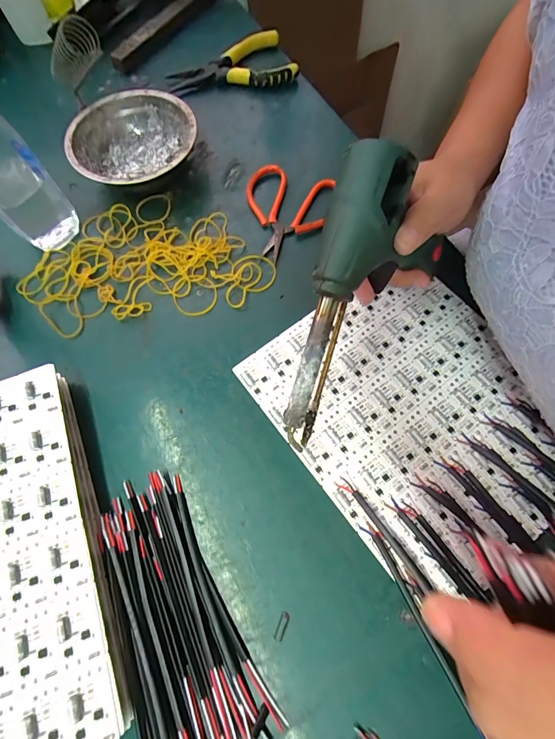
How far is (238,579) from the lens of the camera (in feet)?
0.808

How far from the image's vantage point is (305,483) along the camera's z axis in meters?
0.266

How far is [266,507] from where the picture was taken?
0.858 ft

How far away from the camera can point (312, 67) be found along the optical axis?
690 mm

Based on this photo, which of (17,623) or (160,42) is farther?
(160,42)

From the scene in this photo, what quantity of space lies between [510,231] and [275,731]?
34.3 cm

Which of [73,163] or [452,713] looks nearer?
[452,713]

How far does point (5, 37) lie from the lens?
41.3 centimetres

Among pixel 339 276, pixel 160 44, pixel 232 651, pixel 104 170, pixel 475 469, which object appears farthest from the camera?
pixel 160 44

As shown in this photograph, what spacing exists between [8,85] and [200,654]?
0.620m

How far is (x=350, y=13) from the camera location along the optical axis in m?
0.665

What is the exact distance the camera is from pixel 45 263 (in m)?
0.337

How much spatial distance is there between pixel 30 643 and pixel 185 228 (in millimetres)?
347

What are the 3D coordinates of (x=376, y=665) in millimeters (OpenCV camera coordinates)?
(64, 192, 227)

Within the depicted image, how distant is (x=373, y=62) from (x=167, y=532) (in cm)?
94.4

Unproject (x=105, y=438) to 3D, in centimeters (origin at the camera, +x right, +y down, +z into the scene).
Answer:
(-14.1, 5.6, 28.5)

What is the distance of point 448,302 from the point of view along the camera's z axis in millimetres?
314

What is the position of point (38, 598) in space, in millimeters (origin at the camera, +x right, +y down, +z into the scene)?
(-148, 142, 216)

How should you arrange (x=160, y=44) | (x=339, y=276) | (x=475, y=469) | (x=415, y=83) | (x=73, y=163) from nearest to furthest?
(x=339, y=276) < (x=475, y=469) < (x=73, y=163) < (x=160, y=44) < (x=415, y=83)

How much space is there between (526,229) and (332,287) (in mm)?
124

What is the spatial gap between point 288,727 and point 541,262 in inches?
12.72

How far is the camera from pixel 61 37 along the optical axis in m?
0.279

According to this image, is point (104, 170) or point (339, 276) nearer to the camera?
point (339, 276)
